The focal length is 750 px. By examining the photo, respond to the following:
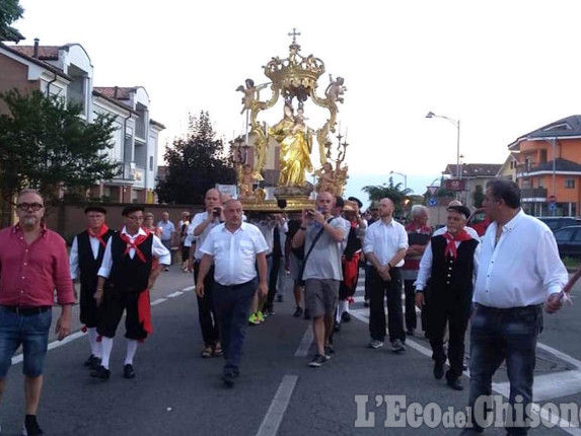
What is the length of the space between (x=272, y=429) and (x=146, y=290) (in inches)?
99.0

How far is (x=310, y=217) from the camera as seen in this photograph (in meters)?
8.67

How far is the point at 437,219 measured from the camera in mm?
28505

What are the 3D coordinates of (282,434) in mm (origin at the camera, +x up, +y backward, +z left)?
(-1718, -5935, 65)

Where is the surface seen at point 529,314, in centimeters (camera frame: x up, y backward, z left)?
(-67, -523, -166)

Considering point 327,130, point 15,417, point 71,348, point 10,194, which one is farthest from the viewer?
point 10,194

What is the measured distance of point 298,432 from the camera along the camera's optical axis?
599 centimetres

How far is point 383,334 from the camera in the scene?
31.8 feet

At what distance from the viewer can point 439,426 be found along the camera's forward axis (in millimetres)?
6309

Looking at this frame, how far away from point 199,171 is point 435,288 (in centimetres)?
3353

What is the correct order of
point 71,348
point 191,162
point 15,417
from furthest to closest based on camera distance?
point 191,162 → point 71,348 → point 15,417

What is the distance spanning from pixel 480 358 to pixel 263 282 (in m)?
3.14

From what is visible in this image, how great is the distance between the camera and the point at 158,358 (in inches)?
353

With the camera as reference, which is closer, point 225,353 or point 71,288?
point 71,288

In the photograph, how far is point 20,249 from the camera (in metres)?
5.66

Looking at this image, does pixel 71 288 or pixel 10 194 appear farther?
pixel 10 194

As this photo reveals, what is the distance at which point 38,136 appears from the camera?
24078 mm

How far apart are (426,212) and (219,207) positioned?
3081 millimetres

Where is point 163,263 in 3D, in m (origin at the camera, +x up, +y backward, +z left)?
(-0.50, -8.25, 1.41)

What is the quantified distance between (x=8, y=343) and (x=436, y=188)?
1276 inches

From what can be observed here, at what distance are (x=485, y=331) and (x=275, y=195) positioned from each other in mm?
7091

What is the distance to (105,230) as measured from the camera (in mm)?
8181

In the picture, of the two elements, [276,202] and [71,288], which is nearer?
[71,288]
